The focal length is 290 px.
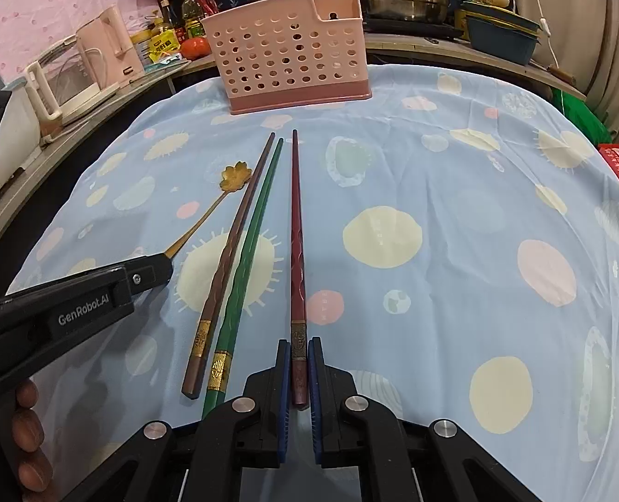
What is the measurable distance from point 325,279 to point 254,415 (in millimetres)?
89

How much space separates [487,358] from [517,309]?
3.5cm

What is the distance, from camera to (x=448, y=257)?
0.480 ft

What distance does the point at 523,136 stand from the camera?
219 mm

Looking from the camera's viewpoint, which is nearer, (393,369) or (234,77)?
(393,369)

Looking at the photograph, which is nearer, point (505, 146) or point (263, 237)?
point (263, 237)

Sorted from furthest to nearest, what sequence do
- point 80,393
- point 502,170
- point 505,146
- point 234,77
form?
point 234,77, point 505,146, point 502,170, point 80,393

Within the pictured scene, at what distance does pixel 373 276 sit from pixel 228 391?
0.302 feet

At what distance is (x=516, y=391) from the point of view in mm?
93

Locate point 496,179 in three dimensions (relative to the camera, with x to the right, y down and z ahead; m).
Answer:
(0.145, -0.059, 0.184)

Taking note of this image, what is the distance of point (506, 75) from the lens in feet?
1.706

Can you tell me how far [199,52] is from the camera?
2.182 feet

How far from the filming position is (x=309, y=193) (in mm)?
199

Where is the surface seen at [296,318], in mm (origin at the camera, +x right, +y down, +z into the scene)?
(-6, 32, 132)

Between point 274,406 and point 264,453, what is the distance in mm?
18

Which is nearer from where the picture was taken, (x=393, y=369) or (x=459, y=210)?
(x=393, y=369)

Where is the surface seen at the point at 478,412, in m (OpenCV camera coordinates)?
(0.074, 0.067, 0.092)

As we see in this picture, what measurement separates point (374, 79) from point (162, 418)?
0.431m

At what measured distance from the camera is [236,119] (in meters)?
0.317

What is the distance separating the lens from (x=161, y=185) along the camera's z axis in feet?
0.806

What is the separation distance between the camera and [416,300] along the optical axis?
133 millimetres

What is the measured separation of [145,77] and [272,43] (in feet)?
1.520

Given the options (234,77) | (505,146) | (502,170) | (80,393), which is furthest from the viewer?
(234,77)
